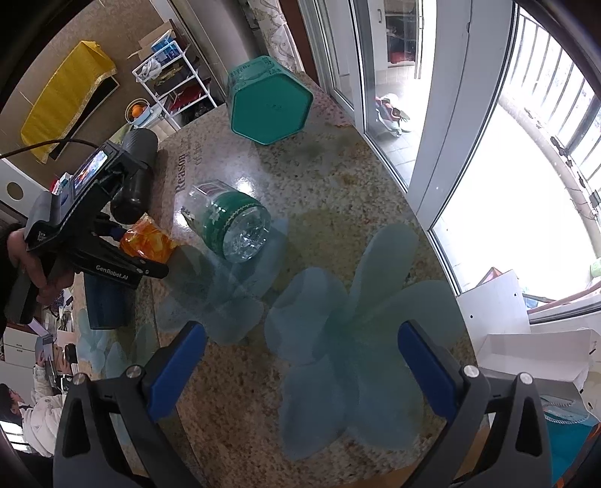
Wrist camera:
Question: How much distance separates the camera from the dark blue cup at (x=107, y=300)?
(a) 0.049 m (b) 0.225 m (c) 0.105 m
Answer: (b)

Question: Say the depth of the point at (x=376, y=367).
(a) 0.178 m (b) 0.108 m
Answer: (a)

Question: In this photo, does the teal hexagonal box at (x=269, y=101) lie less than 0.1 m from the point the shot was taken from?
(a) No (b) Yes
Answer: (a)

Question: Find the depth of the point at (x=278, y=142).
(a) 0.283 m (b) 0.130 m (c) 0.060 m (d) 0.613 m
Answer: (a)

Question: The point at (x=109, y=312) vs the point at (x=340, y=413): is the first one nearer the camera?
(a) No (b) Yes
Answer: (a)

